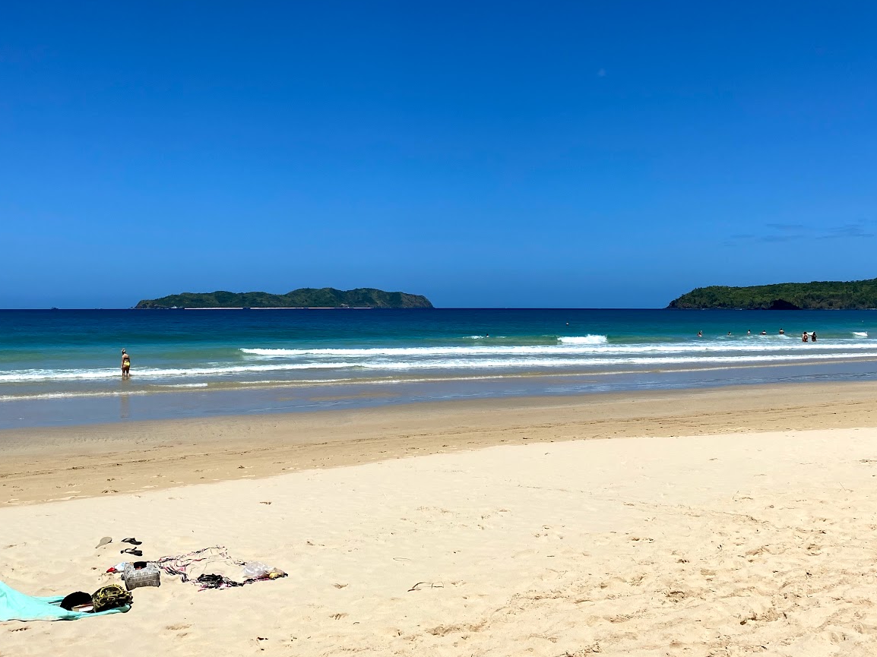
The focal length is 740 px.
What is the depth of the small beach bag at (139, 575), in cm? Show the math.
Endpoints: (123, 579), (160, 573)
Actual span ≈ 30.2 cm
Apparent span = √((160 - 123)² + (579 - 573)²) = 37 px
Distance = focal length × actual span / apparent span = 740 × 30.2 / 37 = 604.0 cm
